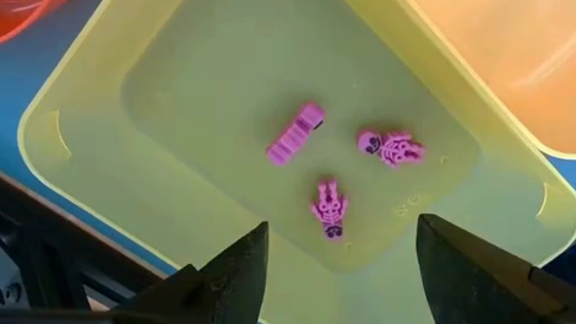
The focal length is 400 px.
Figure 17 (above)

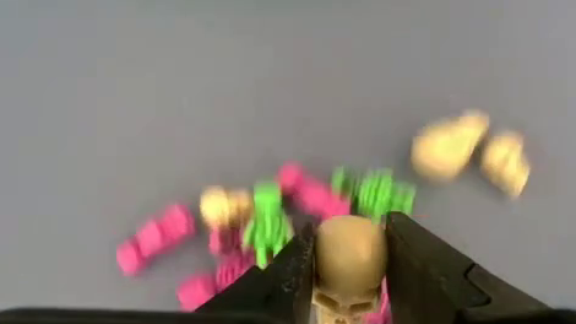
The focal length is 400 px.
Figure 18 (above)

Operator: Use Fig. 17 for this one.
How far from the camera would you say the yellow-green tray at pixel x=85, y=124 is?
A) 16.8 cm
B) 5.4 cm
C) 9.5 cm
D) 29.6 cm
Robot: A
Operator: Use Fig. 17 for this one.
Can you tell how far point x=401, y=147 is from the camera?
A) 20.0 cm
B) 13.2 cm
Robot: A
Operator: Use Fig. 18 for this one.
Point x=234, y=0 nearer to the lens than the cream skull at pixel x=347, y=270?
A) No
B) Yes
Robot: A
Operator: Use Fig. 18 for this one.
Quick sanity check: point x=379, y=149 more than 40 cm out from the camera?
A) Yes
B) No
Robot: B
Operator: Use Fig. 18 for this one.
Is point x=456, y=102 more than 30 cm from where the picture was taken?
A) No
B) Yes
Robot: A
